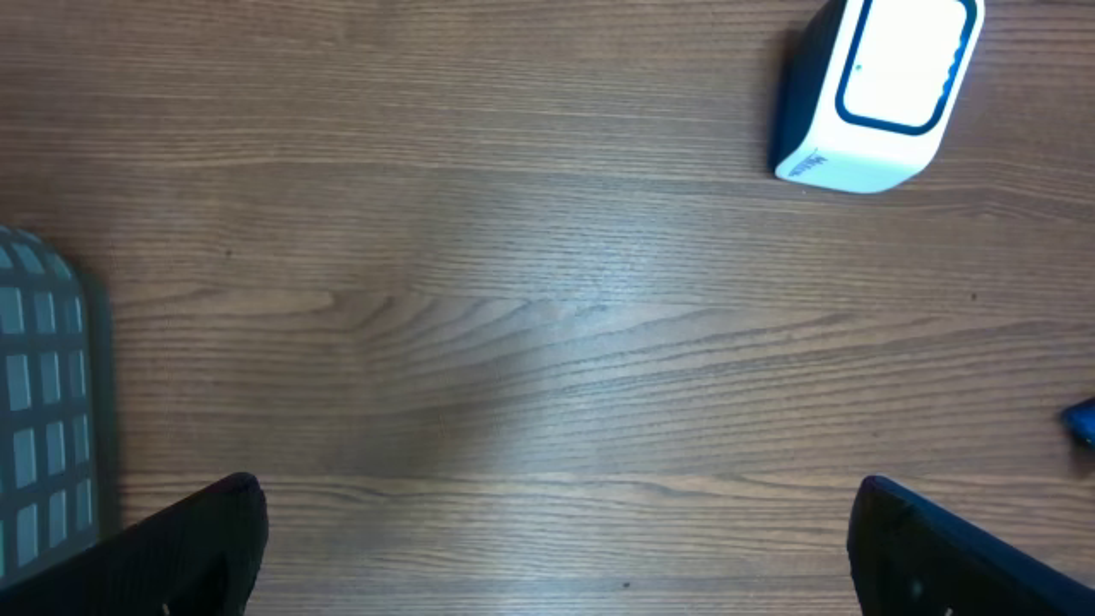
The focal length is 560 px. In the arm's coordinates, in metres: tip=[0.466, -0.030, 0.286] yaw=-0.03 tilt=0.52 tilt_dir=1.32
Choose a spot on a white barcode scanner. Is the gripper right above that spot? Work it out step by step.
White barcode scanner: at (880, 62)
Where the gripper would land: (494, 378)
Gap right in the image ≈ 0.230 m
Gap up in the image ≈ 0.202 m
Image right, in the arm's axes = (cos(yaw), sin(yaw)) = (cos(-0.03), sin(-0.03)) = (1.000, -0.030)
Image up, in the arm's axes = (-sin(yaw), cos(yaw)) = (0.030, 1.000)
Move = gap right · image right + gap up · image up = 0.230 · (1.000, -0.030) + 0.202 · (0.030, 1.000) = (0.236, 0.195) m
New position = tip + move = (0.466, -0.030) + (0.236, 0.195) = (0.702, 0.165) m
Length of the move = √(0.236² + 0.195²) = 0.306 m
Lined up (within 0.02 m)? 0.306 ≥ 0.02, so no
